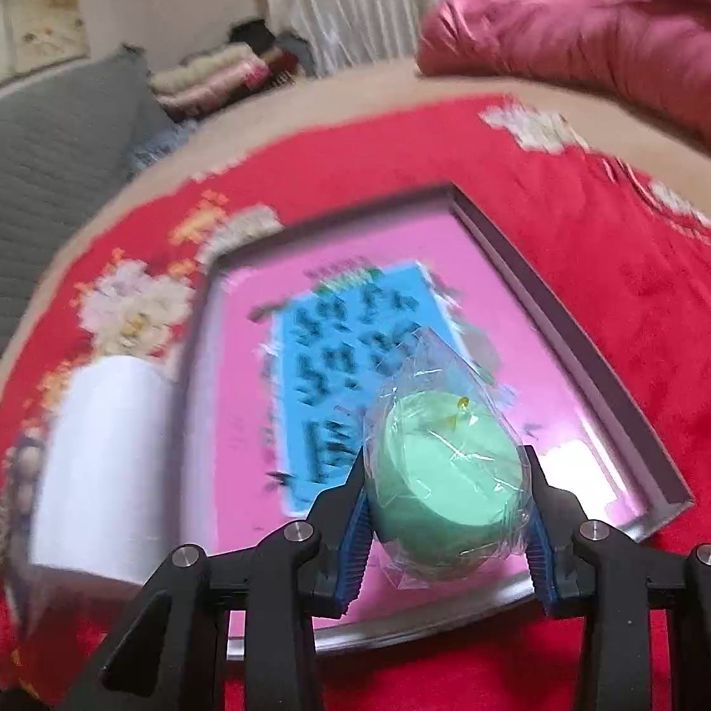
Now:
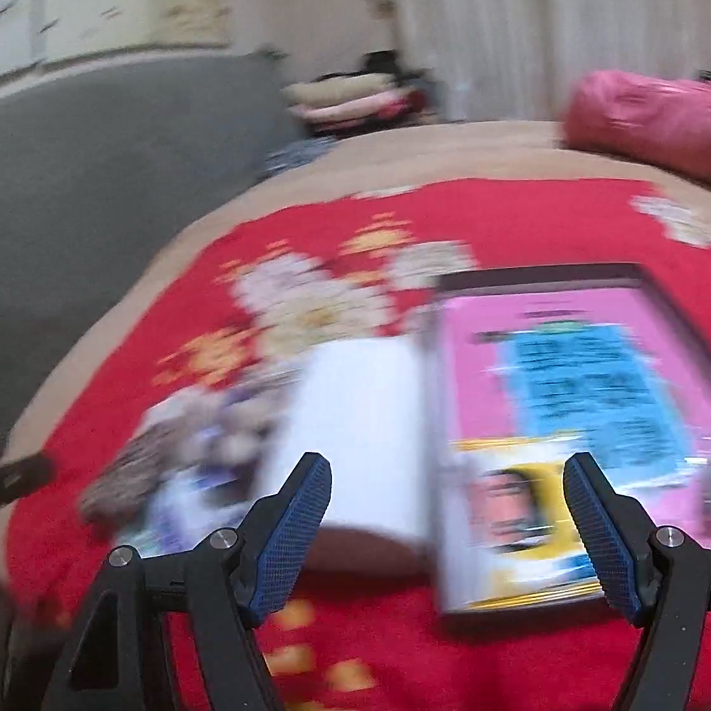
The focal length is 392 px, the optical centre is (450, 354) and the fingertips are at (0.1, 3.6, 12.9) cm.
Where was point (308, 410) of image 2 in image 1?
[55, 452]
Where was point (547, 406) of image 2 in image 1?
[308, 389]
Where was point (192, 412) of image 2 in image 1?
[13, 464]
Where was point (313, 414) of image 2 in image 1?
[56, 457]
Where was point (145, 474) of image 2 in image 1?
[5, 531]
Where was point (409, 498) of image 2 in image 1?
[117, 534]
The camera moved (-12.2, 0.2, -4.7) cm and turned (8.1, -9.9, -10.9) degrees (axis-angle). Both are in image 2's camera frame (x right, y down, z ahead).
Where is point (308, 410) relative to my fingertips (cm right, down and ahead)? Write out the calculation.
Match in image 1: (55, 452)
Lens distortion: too large to triangulate
Estimated depth ~ 20.3 cm
Right of the camera ~ -7.8 cm
Down from the camera ~ 3.1 cm
From the fingertips = (right, down, depth) - fingertips = (-7.8, 3.1, 20.3) - (0.1, 3.6, 12.9) = (-7.9, -0.5, 7.4) cm
Between the fingers? no
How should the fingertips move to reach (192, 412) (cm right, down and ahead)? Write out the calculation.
Match in image 1: (13, 464)
Lens distortion: too large to triangulate
Estimated depth ~ 22.5 cm
Right of the camera ~ -17.8 cm
Down from the camera ~ 4.0 cm
From the fingertips = (right, down, depth) - fingertips = (-17.8, 4.0, 22.5) - (0.1, 3.6, 12.9) = (-17.9, 0.4, 9.6) cm
Between the fingers? no
